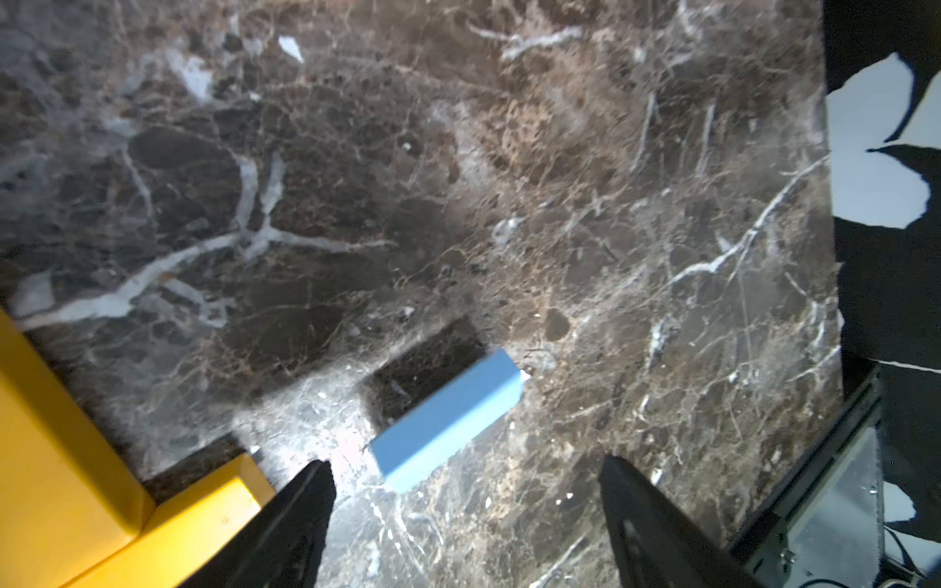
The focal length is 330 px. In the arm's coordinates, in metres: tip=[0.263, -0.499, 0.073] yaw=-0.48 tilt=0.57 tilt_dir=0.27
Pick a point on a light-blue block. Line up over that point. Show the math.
Light-blue block: pixel (448, 418)
Going straight down, the gripper lands at: (437, 436)
Offset right in the picture ~ 0.004 m
Offset up in the picture ~ 0.005 m
Picture right, in the arm's axes = (cos(yaw), sin(yaw)) = (cos(-0.48), sin(-0.48)) = (0.887, -0.462)
Picture up, in the arm's axes = (-sin(yaw), cos(yaw)) = (0.462, 0.887)
Move = offset right * picture right + offset up * picture up = 0.004 * (0.887, -0.462) + 0.005 * (0.462, 0.887) = (0.006, 0.003) m
New position = tip + move = (0.263, -0.499) + (0.006, 0.003) = (0.269, -0.496) m
Length of the move = sqrt(0.006**2 + 0.003**2) = 0.007 m
Lined up before the move (within 0.02 m)? 0.007 < 0.02, so yes
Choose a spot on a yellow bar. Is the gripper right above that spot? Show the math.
Yellow bar: pixel (204, 503)
Going straight down, the gripper lands at: (437, 436)
Offset right in the picture ~ -0.070 m
Offset up in the picture ~ -0.011 m
Picture right, in the arm's axes = (cos(yaw), sin(yaw)) = (cos(-0.48), sin(-0.48)) = (0.887, -0.462)
Picture up, in the arm's axes = (-sin(yaw), cos(yaw)) = (0.462, 0.887)
Move = offset right * picture right + offset up * picture up = -0.070 * (0.887, -0.462) + (-0.011) * (0.462, 0.887) = (-0.067, 0.023) m
New position = tip + move = (0.263, -0.499) + (-0.067, 0.023) = (0.196, -0.476) m
Length of the move = sqrt((-0.067)**2 + 0.023**2) = 0.071 m
Lined up (within 0.02 m)? 0.071 >= 0.02, so no
